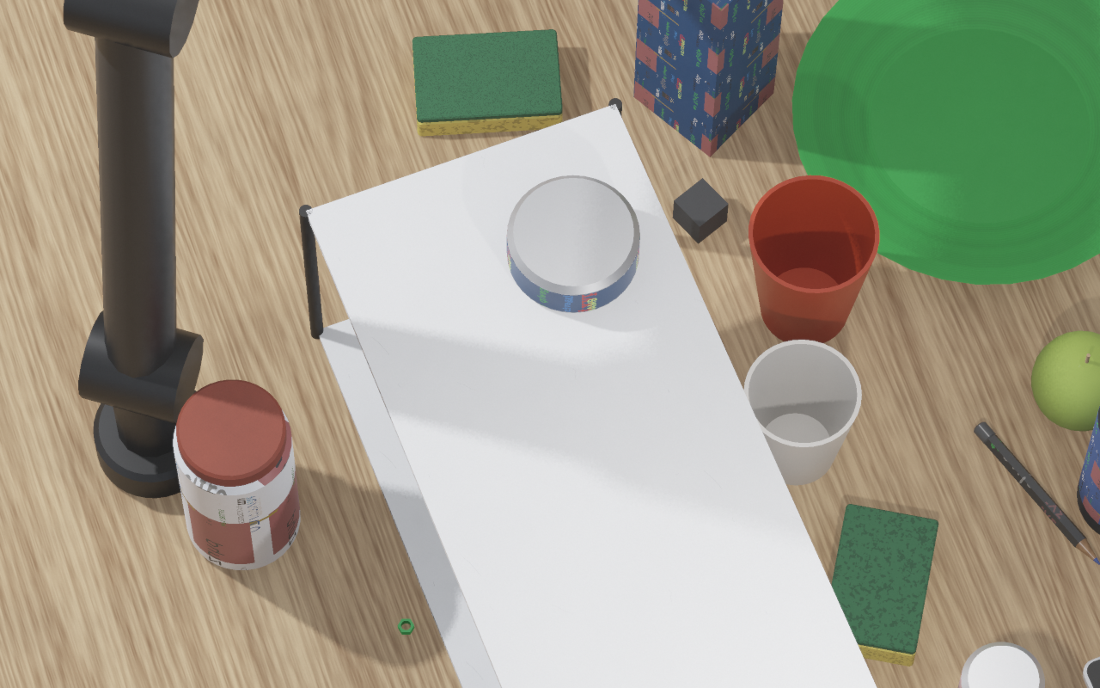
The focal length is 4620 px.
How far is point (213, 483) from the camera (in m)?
2.96
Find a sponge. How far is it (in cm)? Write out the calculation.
Position in the image: (486, 82)
Edge pixels: (415, 86), (559, 78)
Apparent size = √((559 - 415)² + (86 - 78)²) = 144 px
Real size ≈ 10.0 cm
Distance from the camera = focal length · real size / apparent size = 4620 · 10.0 / 144 = 320.8 cm
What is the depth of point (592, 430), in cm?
292.5
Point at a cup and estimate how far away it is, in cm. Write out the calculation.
Position in the image: (803, 405)
Edge pixels: (782, 342), (834, 458)
Apparent size = √((834 - 782)² + (458 - 342)²) = 127 px
Real size ≈ 8.4 cm
Distance from the camera = focal length · real size / apparent size = 4620 · 8.4 / 127 = 305.6 cm
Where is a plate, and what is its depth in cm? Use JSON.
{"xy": [961, 130], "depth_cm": 322.3}
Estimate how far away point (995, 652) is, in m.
2.92
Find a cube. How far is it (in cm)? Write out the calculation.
Position in the image: (700, 211)
Edge pixels: (683, 192), (717, 228)
Apparent size = √((717 - 683)² + (228 - 192)²) = 50 px
Real size ≈ 3.4 cm
Distance from the camera = focal length · real size / apparent size = 4620 · 3.4 / 50 = 314.2 cm
